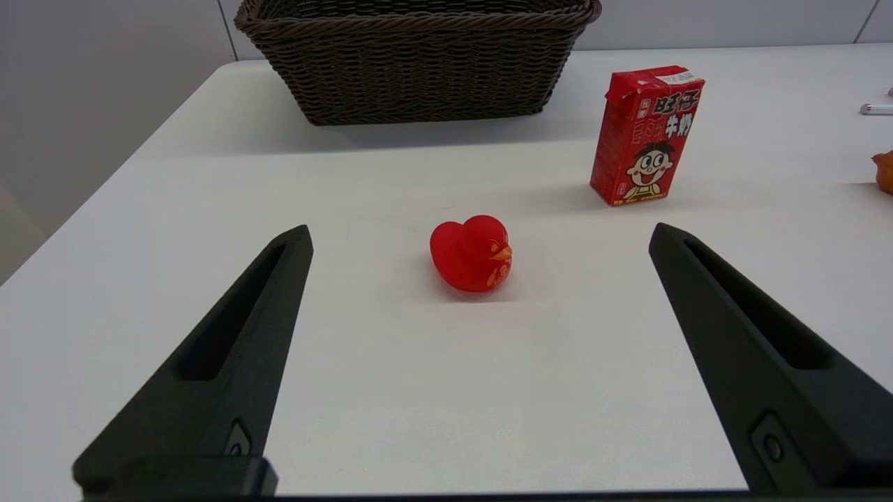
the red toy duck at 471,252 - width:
1.8 inches
